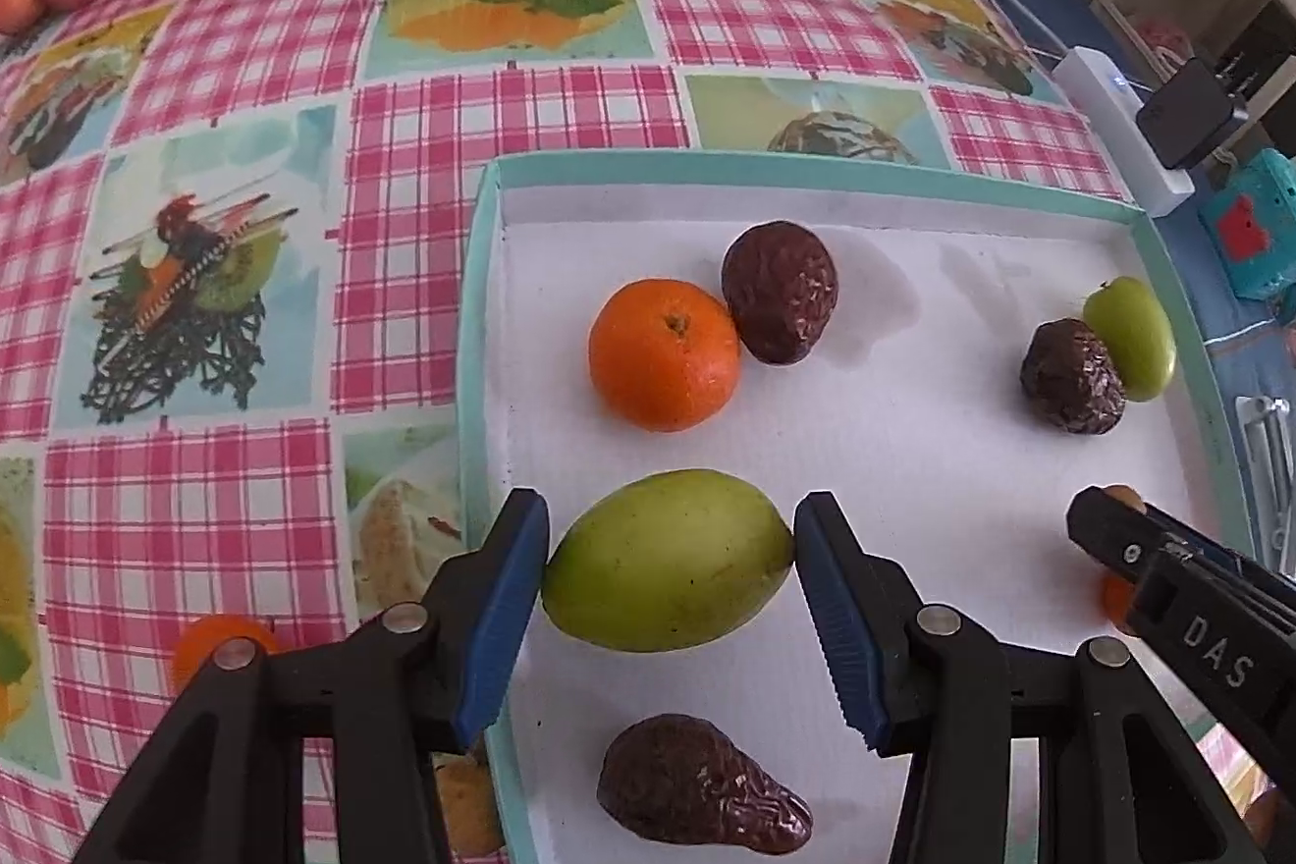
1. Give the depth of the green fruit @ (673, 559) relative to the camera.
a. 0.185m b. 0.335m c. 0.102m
c
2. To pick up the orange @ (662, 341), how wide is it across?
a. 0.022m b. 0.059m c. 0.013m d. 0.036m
d
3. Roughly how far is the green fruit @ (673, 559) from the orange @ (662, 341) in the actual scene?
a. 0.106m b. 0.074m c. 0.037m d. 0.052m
d
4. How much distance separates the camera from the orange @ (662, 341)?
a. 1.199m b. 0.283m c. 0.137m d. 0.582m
c
